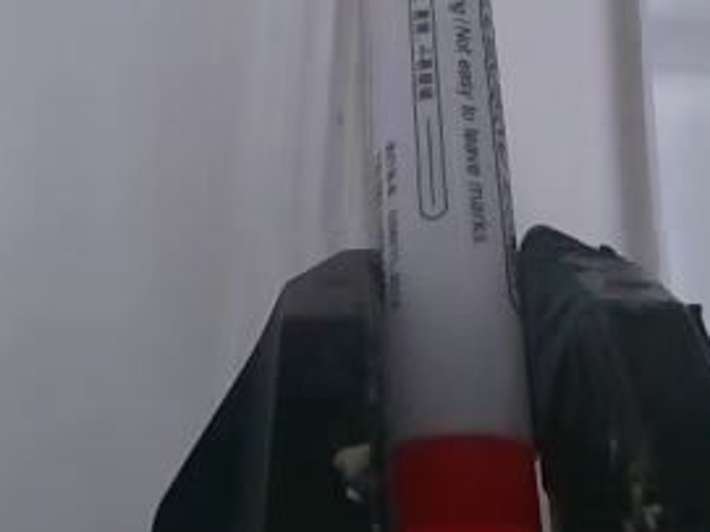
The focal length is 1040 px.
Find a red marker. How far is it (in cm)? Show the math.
Location: (436, 85)
Edge pixels: (368, 102), (499, 93)
Span in the image = sqrt((499 - 368)**2 + (102 - 93)**2) = 131 px
True span ~ 1.3 cm
Distance = focal length * true span / span in the image = 1040 * 1.3 / 131 = 10.3 cm
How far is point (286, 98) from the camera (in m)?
0.17
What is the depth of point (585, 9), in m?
0.17
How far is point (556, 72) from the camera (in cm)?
17.0
